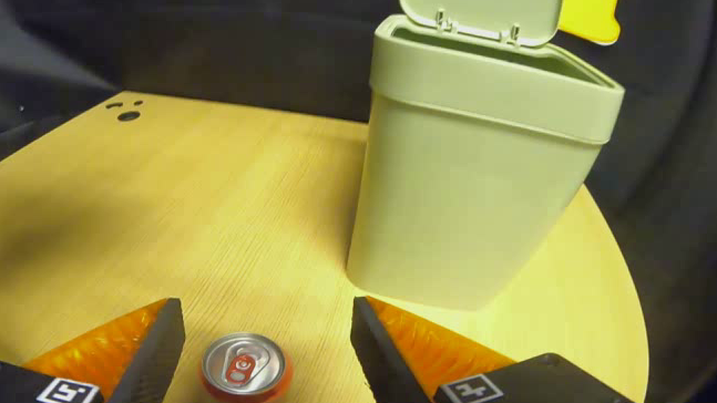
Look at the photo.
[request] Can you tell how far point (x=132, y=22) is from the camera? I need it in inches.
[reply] Estimated at 20.5 inches.
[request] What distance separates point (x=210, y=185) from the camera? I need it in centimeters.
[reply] Somewhere near 48.6 centimeters.
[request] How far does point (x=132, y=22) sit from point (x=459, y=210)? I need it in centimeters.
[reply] ~71.2 centimeters
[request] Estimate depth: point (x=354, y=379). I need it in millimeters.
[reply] I'd say 286 millimeters.
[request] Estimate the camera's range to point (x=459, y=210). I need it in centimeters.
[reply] Somewhere near 28.2 centimeters.
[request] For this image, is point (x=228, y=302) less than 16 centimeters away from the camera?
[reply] Nope.
